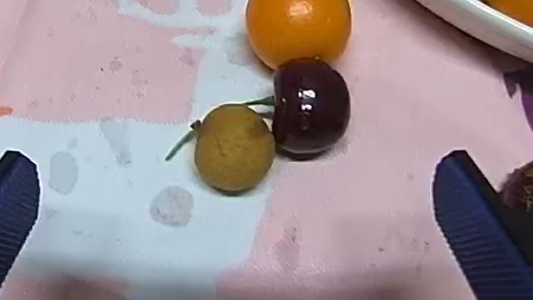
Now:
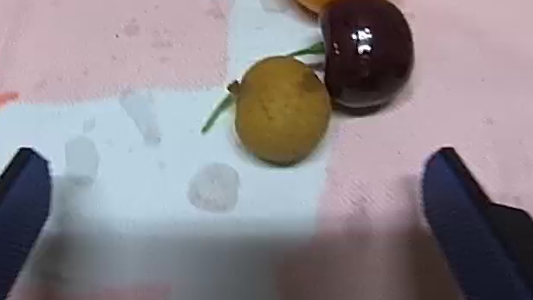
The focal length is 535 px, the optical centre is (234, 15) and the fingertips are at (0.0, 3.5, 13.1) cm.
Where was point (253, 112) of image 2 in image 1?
[210, 148]
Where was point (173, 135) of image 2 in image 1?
[142, 159]
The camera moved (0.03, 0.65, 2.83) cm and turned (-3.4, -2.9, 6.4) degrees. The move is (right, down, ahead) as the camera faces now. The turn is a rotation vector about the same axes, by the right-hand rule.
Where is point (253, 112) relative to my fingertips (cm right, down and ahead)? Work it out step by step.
Match in image 1: (210, 148)
Lens distortion: small
With the camera's turn undone = (210, 148) rotated by (3.4, 2.9, -6.4) degrees = (250, 115)
Shift in x = 250 - 253 = -3 px, too small to triangulate
Estimated depth ~ 12.3 cm
Right of the camera = (x - centre x) * depth / focal length = (253 - 234) * 12.3 / 535 = 0.4 cm
Down from the camera = (y - centre y) * depth / focal length = (112 - 15) * 12.3 / 535 = 2.2 cm
Offset = (right, down, depth) - fingertips = (0.4, 2.2, 12.3) - (0.0, 3.5, 13.1) = (0.4, -1.3, -0.8) cm
Would the fingertips close on that exact spot? maybe
